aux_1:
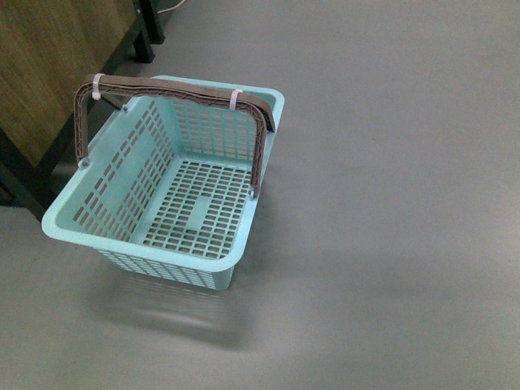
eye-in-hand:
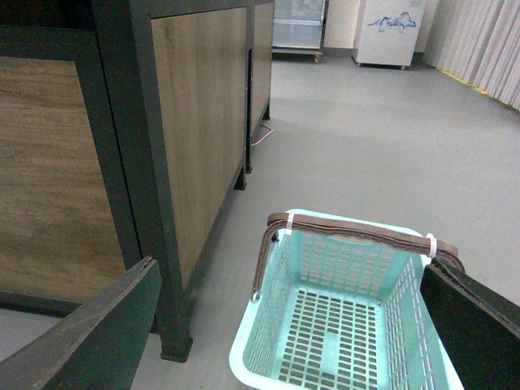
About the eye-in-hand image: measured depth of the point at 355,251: 68 cm.
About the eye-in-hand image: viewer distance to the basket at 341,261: 70 cm.
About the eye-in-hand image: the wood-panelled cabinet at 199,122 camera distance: 59 cm.
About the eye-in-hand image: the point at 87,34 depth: 32 cm.
